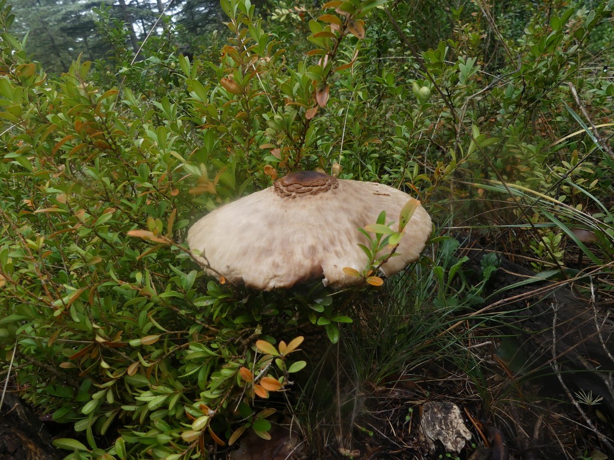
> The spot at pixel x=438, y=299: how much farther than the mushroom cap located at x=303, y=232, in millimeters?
127 mm.
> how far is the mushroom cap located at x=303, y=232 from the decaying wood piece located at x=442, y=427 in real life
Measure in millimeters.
191 mm.
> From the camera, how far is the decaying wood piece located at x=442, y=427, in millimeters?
324 mm.
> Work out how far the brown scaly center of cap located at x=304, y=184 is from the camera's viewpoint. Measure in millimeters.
309 mm.
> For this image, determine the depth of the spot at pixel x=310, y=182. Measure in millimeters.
310 mm.
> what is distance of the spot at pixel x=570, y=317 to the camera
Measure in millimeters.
371 mm.
